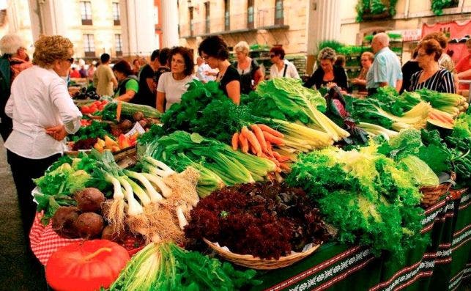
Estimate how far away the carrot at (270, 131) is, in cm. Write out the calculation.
Opposite edges: (257, 125), (284, 136)
Actual size: about 21.5 cm
Size in the image = sqrt((284 - 257)^2 + (136 - 125)^2) = 29 px
Focal length: about 340 px
Distance = focal length * actual size / size in the image = 340 * 21.5 / 29 = 252.1 cm
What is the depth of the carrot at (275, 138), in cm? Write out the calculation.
Opposite edges: (263, 134), (284, 144)
Actual size: about 16.8 cm
Size in the image = sqrt((284 - 263)^2 + (144 - 134)^2) = 23 px
Distance = focal length * actual size / size in the image = 340 * 16.8 / 23 = 248.3 cm
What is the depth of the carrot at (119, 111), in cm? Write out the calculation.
Opposite edges: (120, 100), (117, 122)
Actual size: about 28.5 cm
Size in the image = sqrt((120 - 117)^2 + (122 - 100)^2) = 22 px
Distance = focal length * actual size / size in the image = 340 * 28.5 / 22 = 440.5 cm
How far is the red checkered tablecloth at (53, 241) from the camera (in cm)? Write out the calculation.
Opposite edges: (37, 212), (77, 240)
Actual size: about 26.9 cm
Size in the image = sqrt((77 - 37)^2 + (240 - 212)^2) = 49 px
Distance = focal length * actual size / size in the image = 340 * 26.9 / 49 = 186.7 cm
